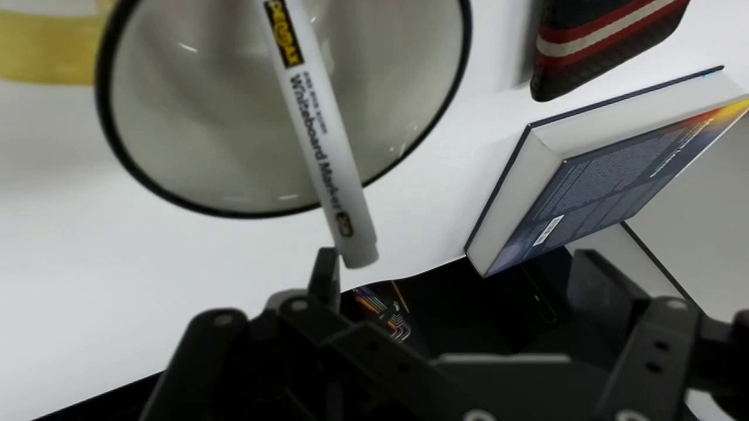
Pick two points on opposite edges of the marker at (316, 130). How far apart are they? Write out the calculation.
Real size ≈ 1.4 cm
Endpoints: (298, 137), (342, 122)
Size in pixels = √((342 - 298)² + (137 - 122)²) = 46 px
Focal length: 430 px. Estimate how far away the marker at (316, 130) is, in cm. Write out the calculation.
Distance = focal length × real size / size in pixels = 430 × 1.4 / 46 = 13.1 cm
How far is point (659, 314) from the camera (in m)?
0.110
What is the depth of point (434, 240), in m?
0.454
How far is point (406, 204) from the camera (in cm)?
36.7
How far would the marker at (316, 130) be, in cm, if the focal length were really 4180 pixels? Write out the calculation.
Distance = focal length × real size / size in pixels = 4180 × 1.4 / 46 = 127.2 cm
